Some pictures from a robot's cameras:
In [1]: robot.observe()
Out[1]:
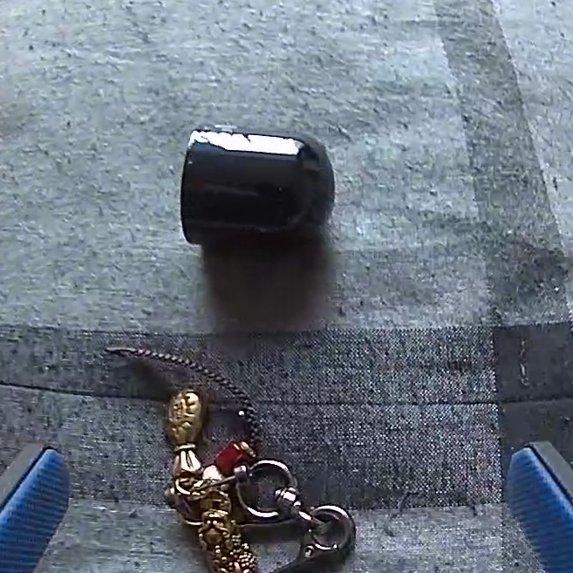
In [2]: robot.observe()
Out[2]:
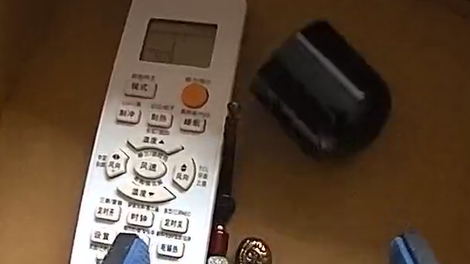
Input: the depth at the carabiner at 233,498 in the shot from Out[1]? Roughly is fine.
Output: 0.14m
